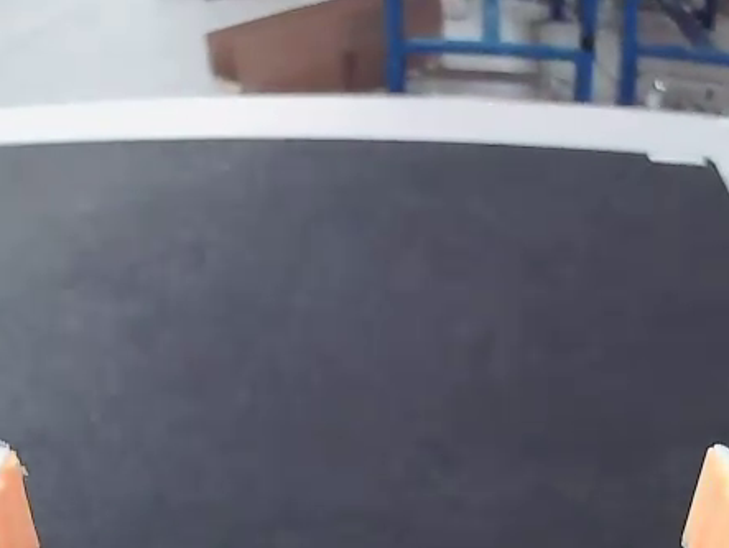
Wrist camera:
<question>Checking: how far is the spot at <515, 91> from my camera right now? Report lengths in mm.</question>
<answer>Its depth is about 3198 millimetres.</answer>
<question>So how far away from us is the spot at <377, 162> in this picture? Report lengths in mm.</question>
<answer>I'd say 925 millimetres.</answer>
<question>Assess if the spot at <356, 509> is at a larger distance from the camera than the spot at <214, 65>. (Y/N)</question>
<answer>N.</answer>
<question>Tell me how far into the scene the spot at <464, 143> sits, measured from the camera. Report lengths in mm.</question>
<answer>About 966 millimetres from the camera.</answer>
